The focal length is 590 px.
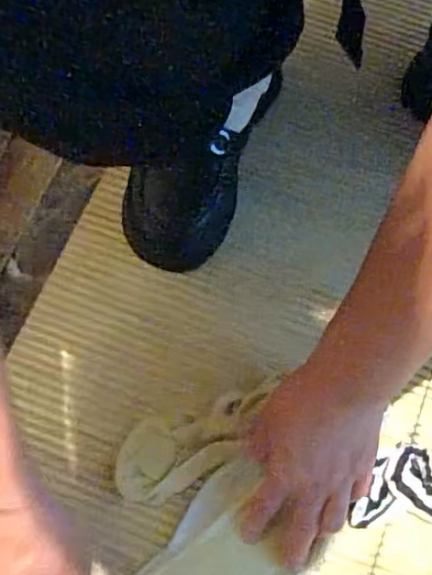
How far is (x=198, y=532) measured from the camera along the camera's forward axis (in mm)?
455

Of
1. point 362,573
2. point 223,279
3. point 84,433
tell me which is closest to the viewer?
point 362,573

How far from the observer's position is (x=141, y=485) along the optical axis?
47.0 centimetres

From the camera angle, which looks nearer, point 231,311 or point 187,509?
point 187,509

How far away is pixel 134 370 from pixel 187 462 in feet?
0.314

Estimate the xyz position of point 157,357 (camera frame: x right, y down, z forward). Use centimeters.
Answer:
(-5.0, 6.3, 52.3)

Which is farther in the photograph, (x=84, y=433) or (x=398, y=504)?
(x=84, y=433)

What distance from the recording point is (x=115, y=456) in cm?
48.3

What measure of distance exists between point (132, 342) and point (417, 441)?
0.262 meters

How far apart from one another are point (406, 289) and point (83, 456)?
313 mm

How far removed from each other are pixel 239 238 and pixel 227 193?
0.140 feet

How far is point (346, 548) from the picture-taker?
1.445ft

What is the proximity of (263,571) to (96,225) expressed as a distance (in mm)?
346

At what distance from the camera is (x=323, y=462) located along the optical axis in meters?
0.383

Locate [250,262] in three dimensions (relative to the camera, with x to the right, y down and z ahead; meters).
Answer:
(0.034, -0.021, 0.550)

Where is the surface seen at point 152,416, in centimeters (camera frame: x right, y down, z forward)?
(-5.2, 11.0, 49.6)

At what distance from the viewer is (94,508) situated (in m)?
0.463

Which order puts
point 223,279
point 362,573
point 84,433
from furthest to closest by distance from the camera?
1. point 223,279
2. point 84,433
3. point 362,573

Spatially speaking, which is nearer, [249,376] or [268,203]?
[249,376]

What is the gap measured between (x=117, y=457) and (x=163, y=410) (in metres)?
0.052

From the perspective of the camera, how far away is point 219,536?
0.452 m

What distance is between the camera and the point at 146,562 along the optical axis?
44.6 centimetres

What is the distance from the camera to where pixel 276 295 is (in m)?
0.533
